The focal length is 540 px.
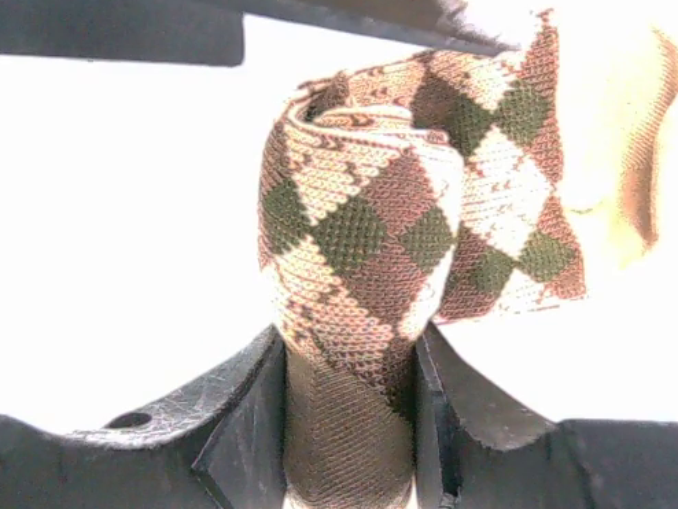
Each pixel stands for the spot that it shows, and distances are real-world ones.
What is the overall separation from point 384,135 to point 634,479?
7.6cm

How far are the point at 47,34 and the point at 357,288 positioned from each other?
0.071 metres

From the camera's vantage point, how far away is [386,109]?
0.351 ft

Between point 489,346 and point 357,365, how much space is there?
6.4 cm

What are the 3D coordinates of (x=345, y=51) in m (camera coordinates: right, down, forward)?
(0.002, -0.057, 0.152)

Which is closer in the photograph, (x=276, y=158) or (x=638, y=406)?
(x=276, y=158)

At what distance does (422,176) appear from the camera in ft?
0.321

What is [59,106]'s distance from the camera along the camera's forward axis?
169 mm

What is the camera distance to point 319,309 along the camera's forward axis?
0.104 meters

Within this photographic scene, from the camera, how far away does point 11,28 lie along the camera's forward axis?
0.309 feet

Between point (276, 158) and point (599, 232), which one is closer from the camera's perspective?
point (276, 158)

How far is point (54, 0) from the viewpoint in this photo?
0.321 ft

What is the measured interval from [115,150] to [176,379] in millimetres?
73

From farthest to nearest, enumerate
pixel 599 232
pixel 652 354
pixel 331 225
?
pixel 652 354 → pixel 599 232 → pixel 331 225

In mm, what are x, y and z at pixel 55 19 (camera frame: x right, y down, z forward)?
(-50, -42, 99)

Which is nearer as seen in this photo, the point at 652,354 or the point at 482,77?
the point at 482,77

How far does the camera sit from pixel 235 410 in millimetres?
83

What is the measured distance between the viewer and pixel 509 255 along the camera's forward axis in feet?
0.389

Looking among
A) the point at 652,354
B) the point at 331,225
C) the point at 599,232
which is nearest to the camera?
the point at 331,225

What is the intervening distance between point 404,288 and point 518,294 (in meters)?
0.036

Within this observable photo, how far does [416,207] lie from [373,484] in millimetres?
57

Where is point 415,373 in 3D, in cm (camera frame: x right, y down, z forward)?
(1.6, 2.6, 11.4)

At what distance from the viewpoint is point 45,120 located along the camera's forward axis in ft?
0.559
